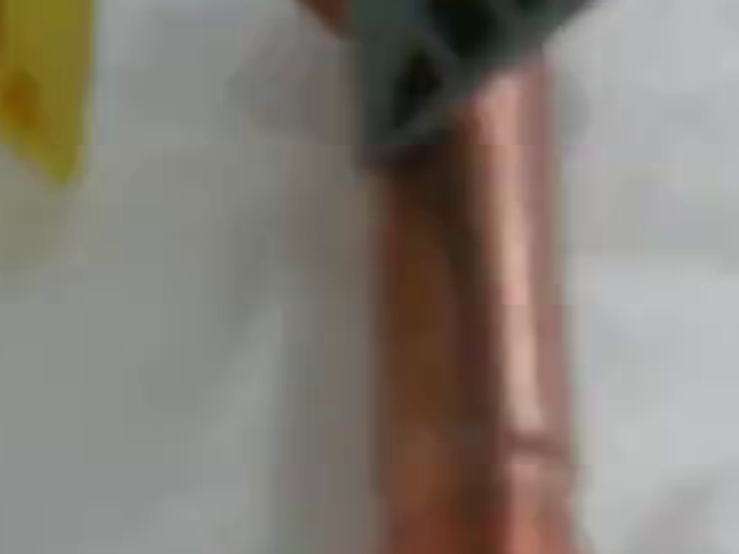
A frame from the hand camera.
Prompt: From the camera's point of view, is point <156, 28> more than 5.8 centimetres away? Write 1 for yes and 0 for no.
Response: 1

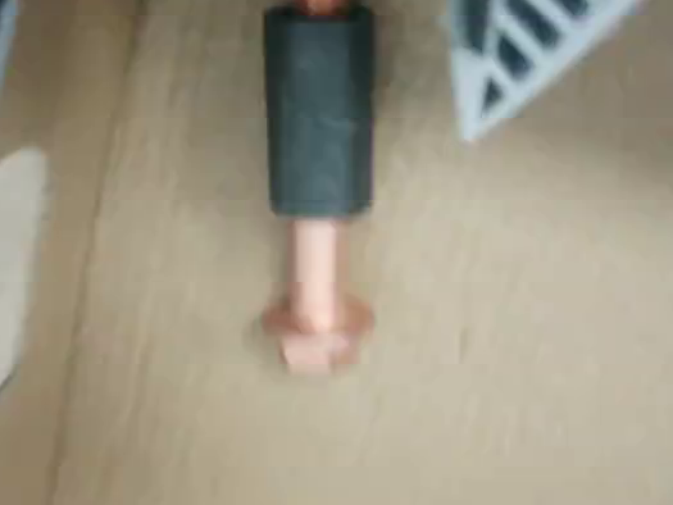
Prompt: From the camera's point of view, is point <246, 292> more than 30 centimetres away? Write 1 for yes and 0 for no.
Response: 0

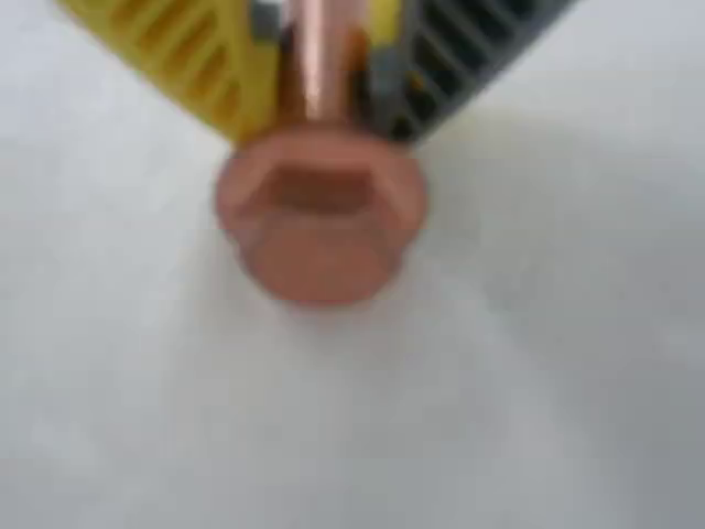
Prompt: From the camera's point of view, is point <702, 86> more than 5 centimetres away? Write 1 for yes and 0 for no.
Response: 1

